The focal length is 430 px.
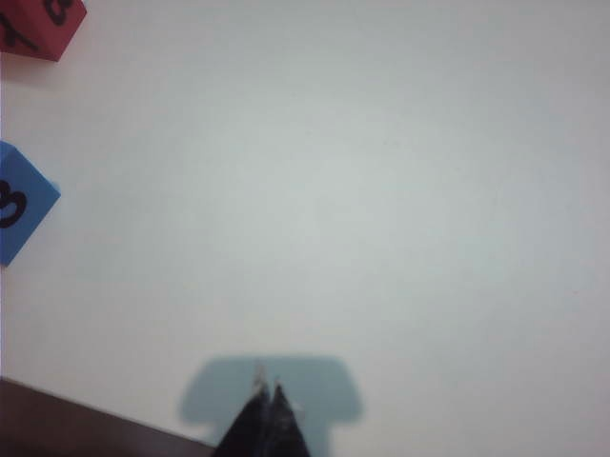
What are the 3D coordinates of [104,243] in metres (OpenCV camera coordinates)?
(-0.118, 0.009, 0.249)

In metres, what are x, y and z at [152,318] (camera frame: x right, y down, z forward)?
(-0.085, 0.049, 0.232)

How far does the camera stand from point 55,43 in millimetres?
298

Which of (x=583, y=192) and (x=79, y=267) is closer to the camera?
(x=79, y=267)

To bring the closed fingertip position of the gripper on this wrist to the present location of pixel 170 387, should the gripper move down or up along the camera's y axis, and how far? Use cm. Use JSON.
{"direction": "down", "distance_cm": 4.3}

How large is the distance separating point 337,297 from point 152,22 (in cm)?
24.7

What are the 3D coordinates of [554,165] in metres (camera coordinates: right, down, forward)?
(0.160, -0.041, 0.286)

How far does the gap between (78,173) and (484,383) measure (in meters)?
0.263

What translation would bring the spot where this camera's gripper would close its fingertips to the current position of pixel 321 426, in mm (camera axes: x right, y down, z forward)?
(14, 61, 119)

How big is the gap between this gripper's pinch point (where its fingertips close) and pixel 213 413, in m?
0.136

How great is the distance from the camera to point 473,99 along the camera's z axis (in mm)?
307

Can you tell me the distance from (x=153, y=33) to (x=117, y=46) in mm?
27

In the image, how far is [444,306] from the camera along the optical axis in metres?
0.243

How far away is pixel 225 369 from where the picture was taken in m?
0.223

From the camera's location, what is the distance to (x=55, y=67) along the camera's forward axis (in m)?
0.302

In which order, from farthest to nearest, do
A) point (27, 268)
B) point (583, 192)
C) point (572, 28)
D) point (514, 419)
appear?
point (572, 28)
point (583, 192)
point (27, 268)
point (514, 419)

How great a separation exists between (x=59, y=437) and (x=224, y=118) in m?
0.202

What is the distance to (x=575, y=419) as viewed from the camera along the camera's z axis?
22.1cm

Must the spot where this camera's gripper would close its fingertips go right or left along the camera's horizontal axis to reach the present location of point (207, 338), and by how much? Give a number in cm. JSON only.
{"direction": "left", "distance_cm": 4.6}

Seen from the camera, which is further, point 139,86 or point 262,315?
point 139,86

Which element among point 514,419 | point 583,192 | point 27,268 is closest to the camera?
point 514,419

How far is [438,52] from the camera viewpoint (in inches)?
12.78

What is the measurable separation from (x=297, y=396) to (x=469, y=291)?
0.112 metres

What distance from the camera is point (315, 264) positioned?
0.819 feet

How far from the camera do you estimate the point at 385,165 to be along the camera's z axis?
0.920 ft

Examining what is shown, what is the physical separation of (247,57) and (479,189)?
0.186m

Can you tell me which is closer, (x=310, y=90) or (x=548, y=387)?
(x=548, y=387)
